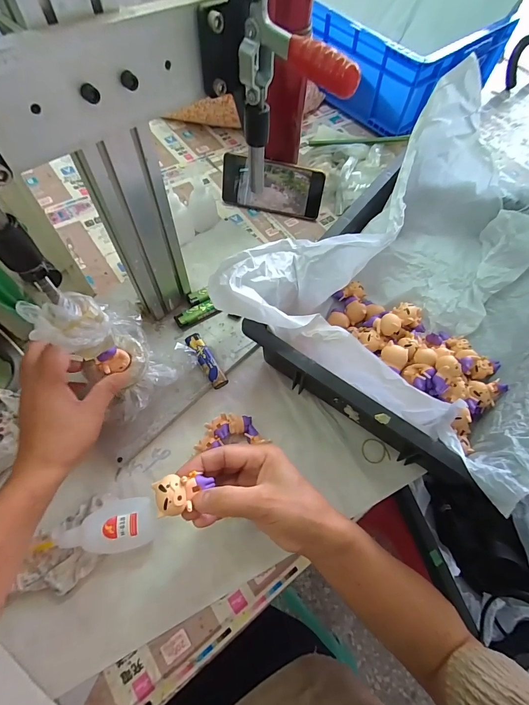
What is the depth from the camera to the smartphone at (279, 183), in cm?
56.8
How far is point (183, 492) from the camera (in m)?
0.266
